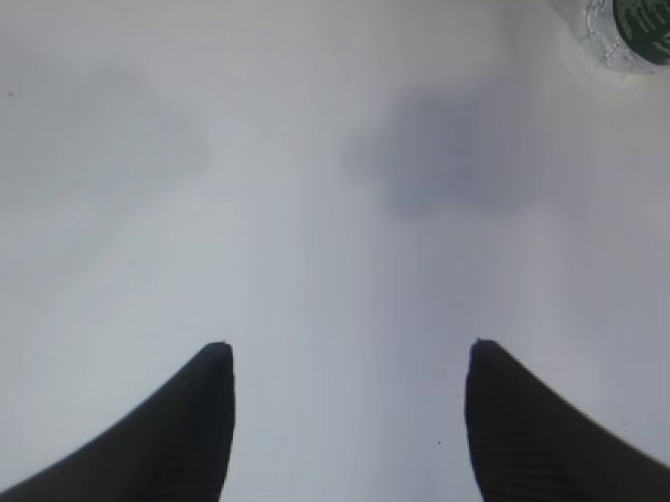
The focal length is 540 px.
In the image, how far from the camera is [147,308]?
0.866 feet

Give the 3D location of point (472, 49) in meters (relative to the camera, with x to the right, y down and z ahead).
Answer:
(0.069, -0.100, 0.268)

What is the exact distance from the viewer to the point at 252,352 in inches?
10.64

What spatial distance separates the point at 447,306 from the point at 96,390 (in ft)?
0.578

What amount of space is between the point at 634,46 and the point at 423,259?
5.37 inches

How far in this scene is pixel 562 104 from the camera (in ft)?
0.899

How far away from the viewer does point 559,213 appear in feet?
0.914

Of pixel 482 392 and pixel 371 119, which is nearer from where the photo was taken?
pixel 482 392

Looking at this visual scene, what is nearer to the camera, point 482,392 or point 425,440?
point 482,392

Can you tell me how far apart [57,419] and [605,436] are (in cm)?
25.6

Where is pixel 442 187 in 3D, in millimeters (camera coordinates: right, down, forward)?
(54, -32, 272)

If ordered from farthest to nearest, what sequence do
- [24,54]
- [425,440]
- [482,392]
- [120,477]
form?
[425,440], [24,54], [482,392], [120,477]

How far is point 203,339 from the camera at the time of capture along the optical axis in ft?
0.878

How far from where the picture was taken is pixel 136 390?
26.7cm

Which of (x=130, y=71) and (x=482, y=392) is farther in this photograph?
(x=130, y=71)

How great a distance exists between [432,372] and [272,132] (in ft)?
0.476

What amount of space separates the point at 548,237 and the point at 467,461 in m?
0.123

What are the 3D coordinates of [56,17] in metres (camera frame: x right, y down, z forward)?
(-0.127, -0.107, 0.250)

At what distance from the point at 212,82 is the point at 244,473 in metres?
0.192

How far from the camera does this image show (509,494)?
0.096 meters

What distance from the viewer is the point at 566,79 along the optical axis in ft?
0.897

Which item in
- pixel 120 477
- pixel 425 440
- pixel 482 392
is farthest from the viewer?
pixel 425 440

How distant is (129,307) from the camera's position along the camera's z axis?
263 millimetres
